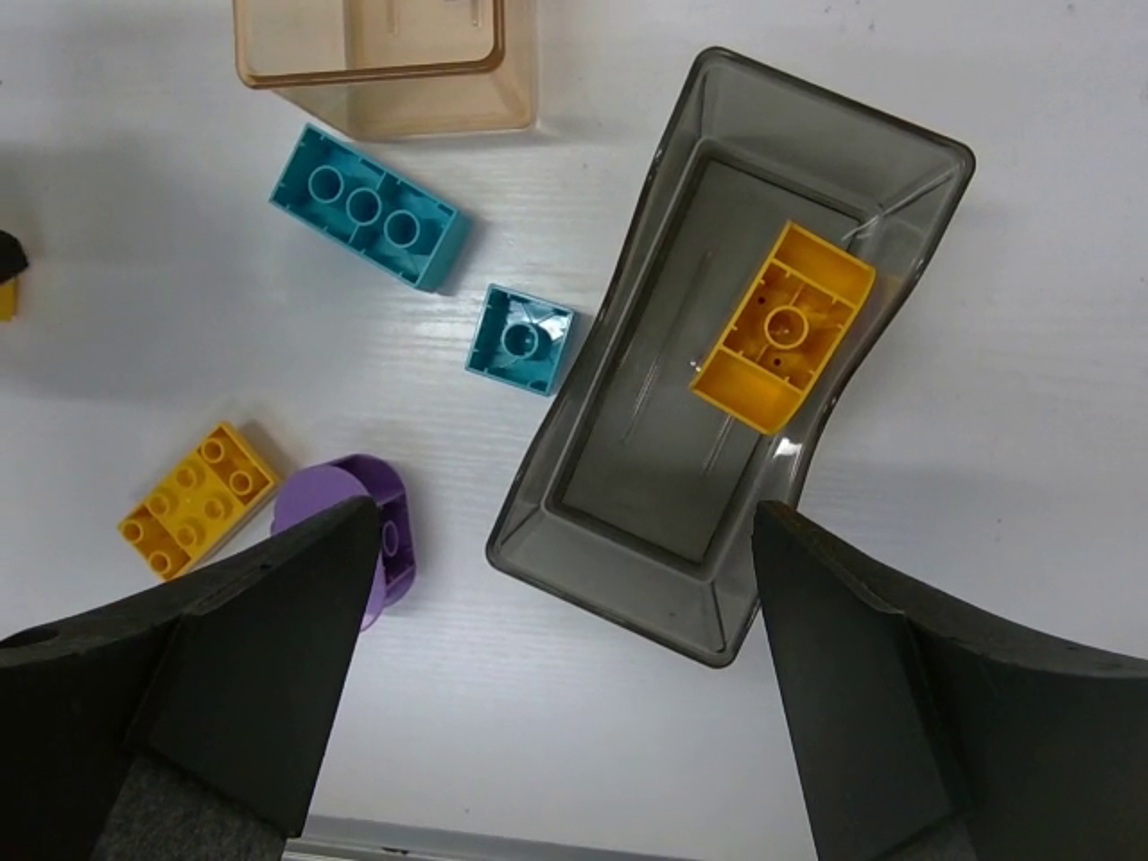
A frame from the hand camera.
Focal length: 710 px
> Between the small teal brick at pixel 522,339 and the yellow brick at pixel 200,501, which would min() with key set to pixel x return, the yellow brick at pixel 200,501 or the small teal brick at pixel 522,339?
the yellow brick
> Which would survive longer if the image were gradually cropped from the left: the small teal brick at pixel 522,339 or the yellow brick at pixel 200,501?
the small teal brick
